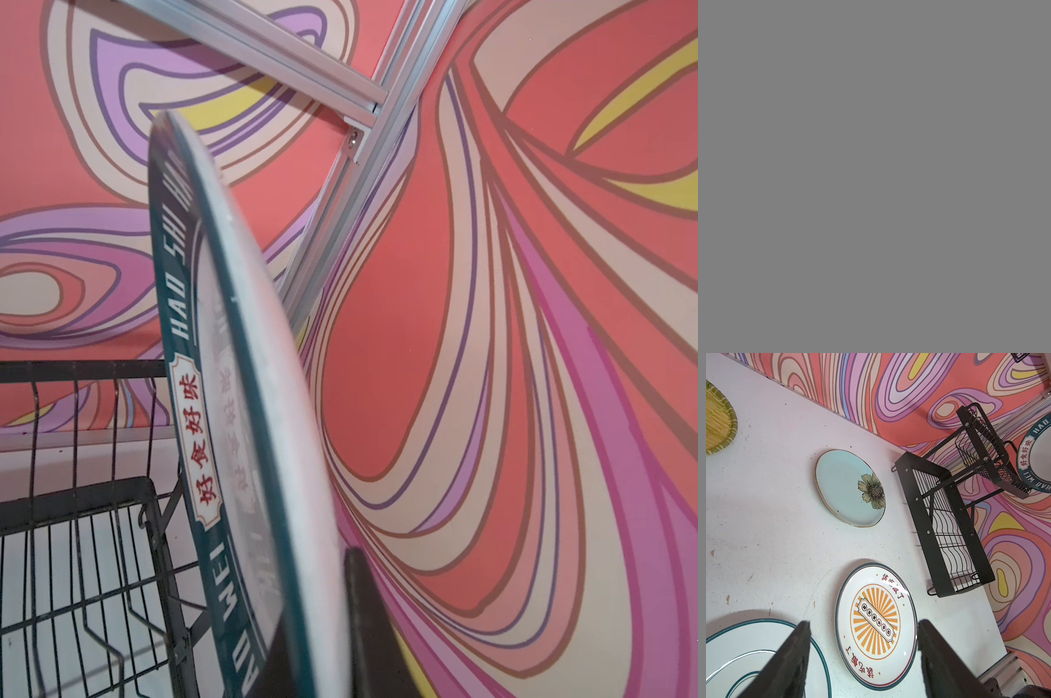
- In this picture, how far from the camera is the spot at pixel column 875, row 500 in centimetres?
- Looks like 50.4 cm.
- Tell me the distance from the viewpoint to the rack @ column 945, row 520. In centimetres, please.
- It's 69.7 cm away.
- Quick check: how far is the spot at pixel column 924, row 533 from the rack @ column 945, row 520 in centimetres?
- Roughly 21.1 cm in a straight line.
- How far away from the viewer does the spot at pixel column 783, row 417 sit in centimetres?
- It's 42.3 cm away.
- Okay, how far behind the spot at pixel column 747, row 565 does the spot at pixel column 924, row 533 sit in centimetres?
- 25.0 cm more distance.
